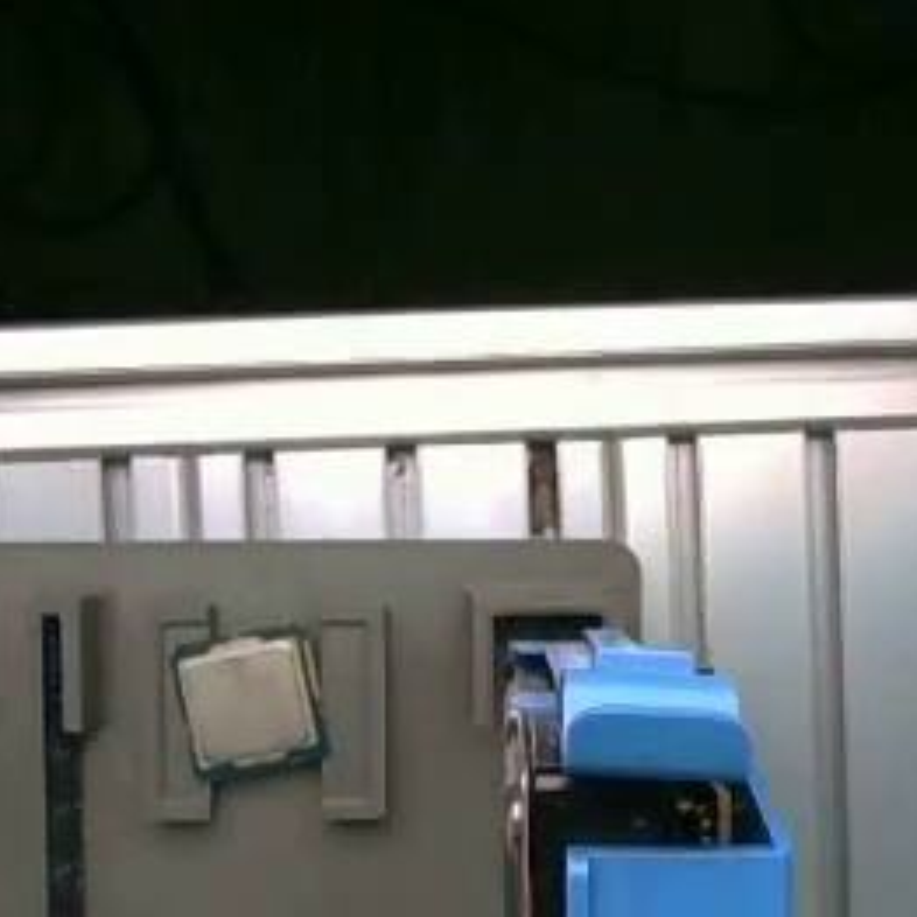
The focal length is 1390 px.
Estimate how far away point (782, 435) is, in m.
0.398
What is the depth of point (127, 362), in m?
0.386
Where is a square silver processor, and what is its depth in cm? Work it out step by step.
Pixel: (246, 687)
Opposite edges: (186, 716), (317, 691)
Apparent size = √((317 - 186)² + (716 - 691)²) = 133 px
Physical size ≈ 3.6 cm
Depth = focal length · physical size / apparent size = 1390 · 3.6 / 133 = 37.6 cm
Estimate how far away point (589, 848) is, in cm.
11.9
